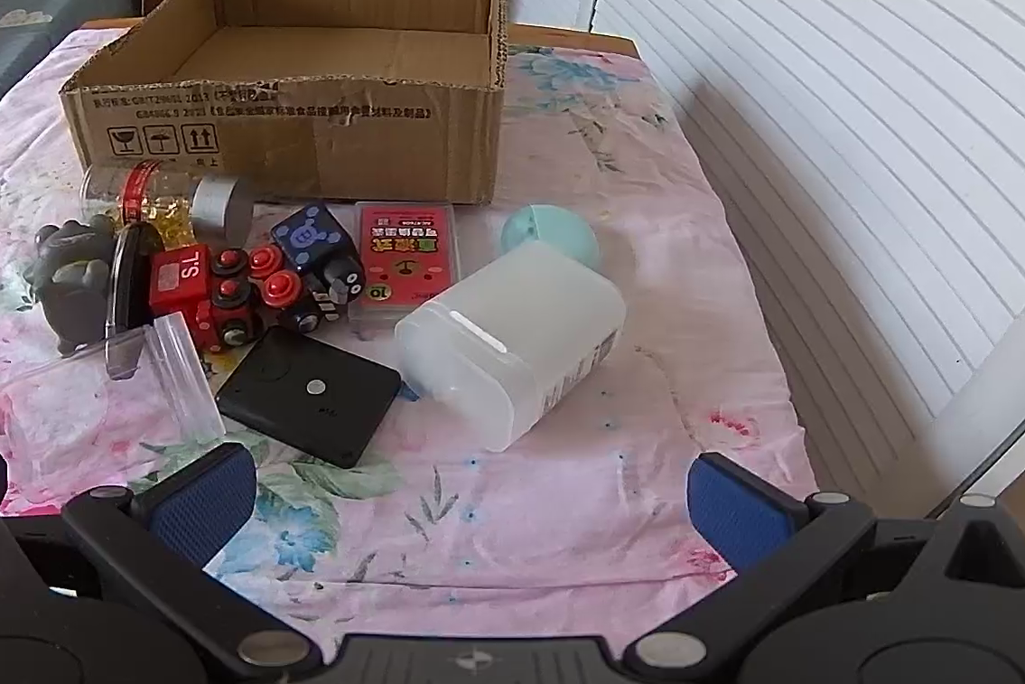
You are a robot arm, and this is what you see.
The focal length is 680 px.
Question: What displacement of the cardboard box at <333, 79>, in camera-frame left/right, up/down and forward/back, would make it coincide with the frosted white container at <504, 341>? I need it in cm. Positive means right and down and forward.
Answer: (8, 13, -6)

Question: Does the frosted white container at <504, 341> have a width above 4 cm?
Answer: Yes.

